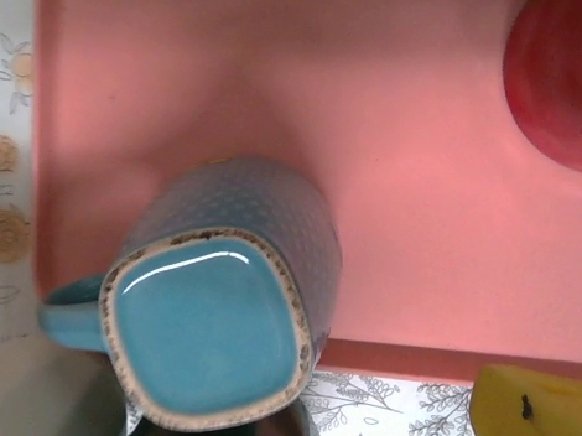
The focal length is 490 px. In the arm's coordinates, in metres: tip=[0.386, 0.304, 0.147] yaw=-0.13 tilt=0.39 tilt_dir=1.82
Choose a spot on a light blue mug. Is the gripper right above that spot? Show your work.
Light blue mug: at (209, 312)
Going straight down, the gripper lands at: (244, 347)
Offset right in the picture ≈ -0.008 m
Offset up in the picture ≈ 0.009 m
Picture right, in the arm's axes = (cos(yaw), sin(yaw)) = (cos(-0.13), sin(-0.13)) = (0.992, -0.130)
Picture up, in the arm's axes = (-sin(yaw), cos(yaw)) = (0.130, 0.992)
Move = offset right × picture right + offset up × picture up = -0.008 × (0.992, -0.130) + 0.009 × (0.130, 0.992) = (-0.007, 0.010) m
Goal = tip + move = (0.386, 0.304) + (-0.007, 0.010) = (0.379, 0.314) m
Length of the move = √((-0.007)² + 0.010²) = 0.012 m
Lined up (within 0.02 m)? 0.012 < 0.02, so yes
